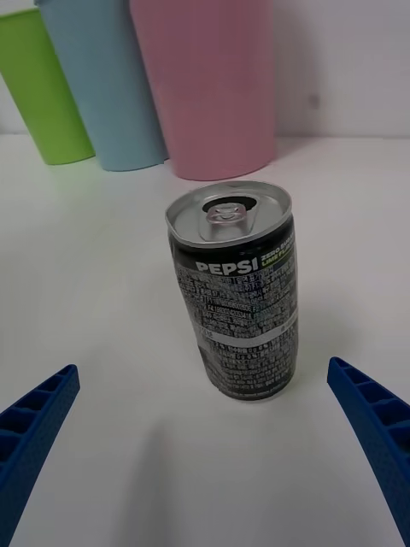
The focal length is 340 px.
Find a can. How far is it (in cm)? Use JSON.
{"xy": [235, 265], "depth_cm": 12.3}
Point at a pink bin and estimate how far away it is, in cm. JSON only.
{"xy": [211, 82], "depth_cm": 35.8}
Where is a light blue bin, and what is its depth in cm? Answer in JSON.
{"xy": [100, 54], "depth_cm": 41.7}
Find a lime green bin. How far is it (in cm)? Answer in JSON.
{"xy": [29, 63], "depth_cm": 51.4}
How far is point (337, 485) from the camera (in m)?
0.140
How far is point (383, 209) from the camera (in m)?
0.302
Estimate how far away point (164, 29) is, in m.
0.334
